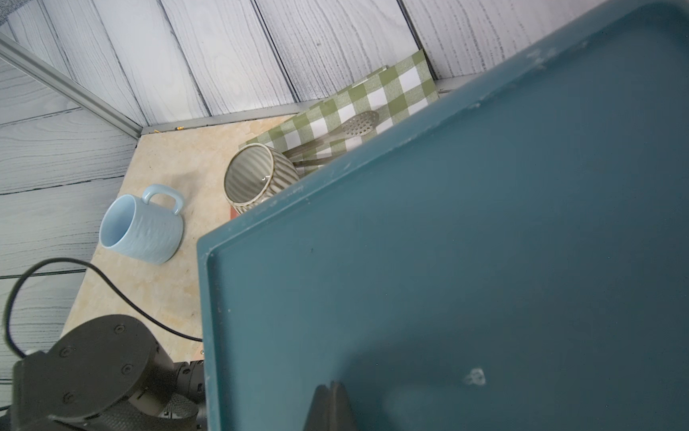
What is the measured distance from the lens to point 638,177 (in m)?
0.087

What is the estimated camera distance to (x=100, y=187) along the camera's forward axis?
0.617m

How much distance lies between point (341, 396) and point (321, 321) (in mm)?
28

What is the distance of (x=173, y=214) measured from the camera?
1.512 feet

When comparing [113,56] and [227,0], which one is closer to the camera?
[227,0]

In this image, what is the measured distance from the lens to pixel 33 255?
536mm

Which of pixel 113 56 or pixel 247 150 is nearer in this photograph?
pixel 247 150

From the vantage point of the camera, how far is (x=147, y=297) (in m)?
0.447

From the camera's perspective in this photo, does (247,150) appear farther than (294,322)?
Yes

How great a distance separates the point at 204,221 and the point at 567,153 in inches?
18.72

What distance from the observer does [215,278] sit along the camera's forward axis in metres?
0.123

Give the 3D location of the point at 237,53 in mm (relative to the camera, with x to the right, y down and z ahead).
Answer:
(-186, -258, 467)

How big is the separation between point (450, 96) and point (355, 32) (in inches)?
13.68

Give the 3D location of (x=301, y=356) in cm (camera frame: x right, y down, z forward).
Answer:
(-1.7, 5.1, 10.1)

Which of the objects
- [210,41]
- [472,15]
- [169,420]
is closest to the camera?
[169,420]

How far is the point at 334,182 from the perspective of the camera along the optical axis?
4.65 inches

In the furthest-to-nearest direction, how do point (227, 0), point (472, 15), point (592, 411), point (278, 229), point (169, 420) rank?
point (227, 0)
point (472, 15)
point (169, 420)
point (278, 229)
point (592, 411)

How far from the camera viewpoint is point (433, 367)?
87 mm

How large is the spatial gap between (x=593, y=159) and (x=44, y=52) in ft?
3.017

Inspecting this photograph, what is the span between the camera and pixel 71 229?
58.0cm

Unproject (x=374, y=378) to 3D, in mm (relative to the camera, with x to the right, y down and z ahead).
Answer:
(10, 52, 91)

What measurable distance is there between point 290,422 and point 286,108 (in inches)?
18.89

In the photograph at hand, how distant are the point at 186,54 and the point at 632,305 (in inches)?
24.82
